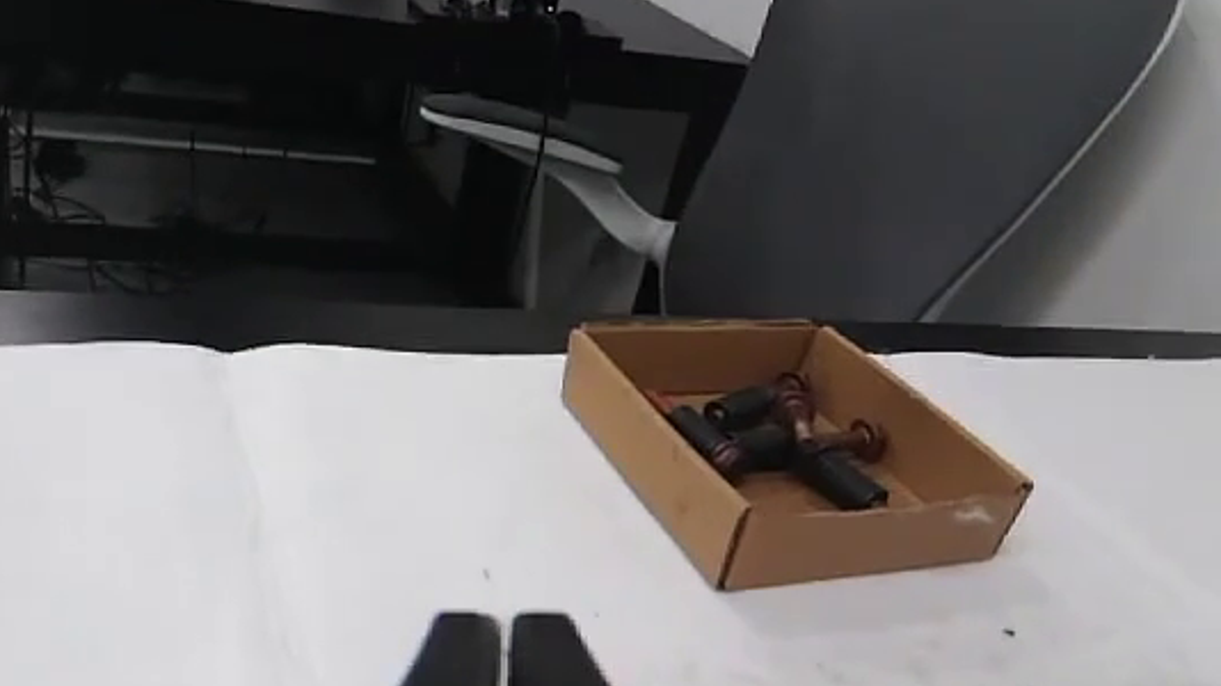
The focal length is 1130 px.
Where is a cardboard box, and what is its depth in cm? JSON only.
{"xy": [755, 533], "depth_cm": 42.1}
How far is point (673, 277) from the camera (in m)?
1.307
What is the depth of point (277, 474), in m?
0.448
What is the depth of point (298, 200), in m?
2.593
